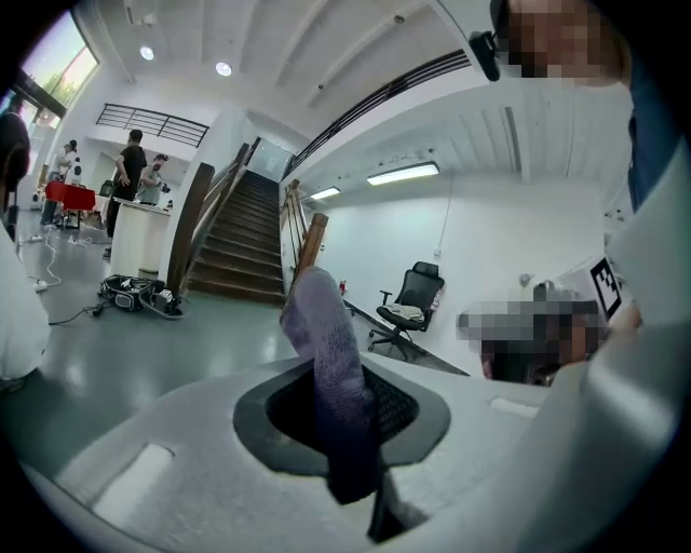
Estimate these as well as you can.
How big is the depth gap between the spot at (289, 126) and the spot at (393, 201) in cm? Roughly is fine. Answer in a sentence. The depth of the spot at (289, 126) minus the depth of the spot at (393, 201) comes out to 185 cm.
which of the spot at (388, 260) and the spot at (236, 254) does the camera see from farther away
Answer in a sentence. Seen from the camera, of the spot at (388, 260) and the spot at (236, 254) the further one is the spot at (388, 260).
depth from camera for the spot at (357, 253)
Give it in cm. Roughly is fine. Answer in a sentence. The z-distance from the camera to the spot at (357, 253) is 315 cm.
